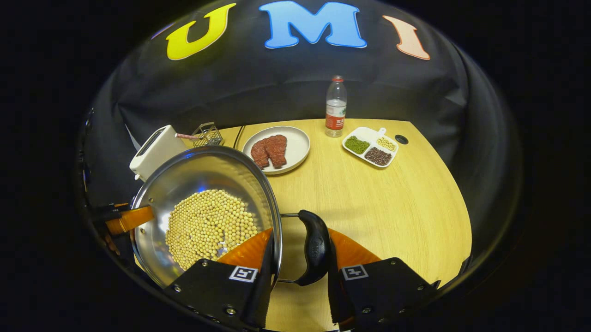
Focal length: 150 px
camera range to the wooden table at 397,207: 27.5 cm
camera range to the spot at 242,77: 39.9 cm
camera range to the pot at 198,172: 20.4 cm
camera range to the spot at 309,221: 12.5 cm
